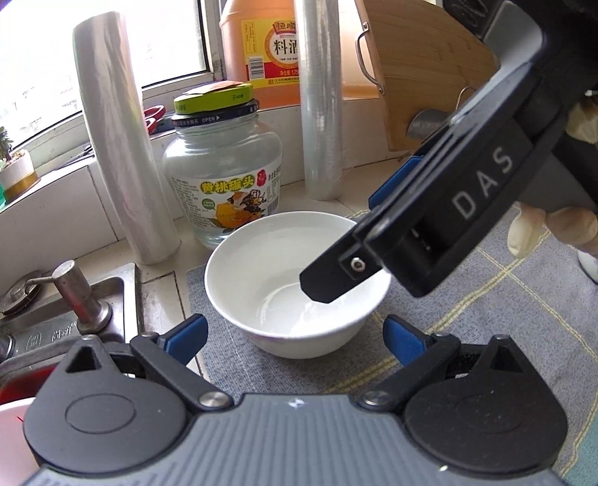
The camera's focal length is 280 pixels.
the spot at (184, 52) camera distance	32.2 cm
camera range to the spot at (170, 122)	28.2 cm
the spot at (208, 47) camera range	32.1 cm
